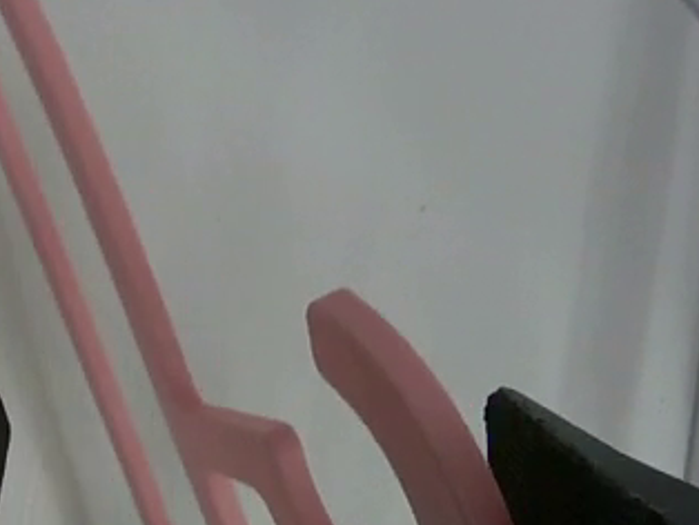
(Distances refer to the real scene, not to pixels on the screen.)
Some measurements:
1. What's the distance between the spot at (161,85) and the spot at (219,183)?
0.05 m.
2. What's the distance between the spot at (637,145) and the spot at (631,428)?
0.21 m.
3. What's the distance between the spot at (237,181) and the spot at (308,70)?
0.07 m.
4. Are the camera and the spot at (237,181) more than 0.6 m apart? True or false?
False.
